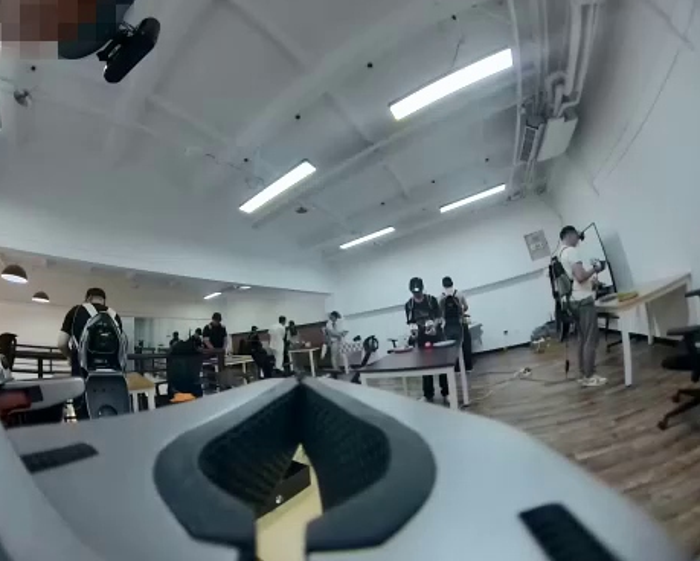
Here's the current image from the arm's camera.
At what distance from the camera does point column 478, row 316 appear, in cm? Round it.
462 centimeters from the camera.

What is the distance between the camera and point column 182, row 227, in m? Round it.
Depth: 2.90 meters.

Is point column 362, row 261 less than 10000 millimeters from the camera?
yes

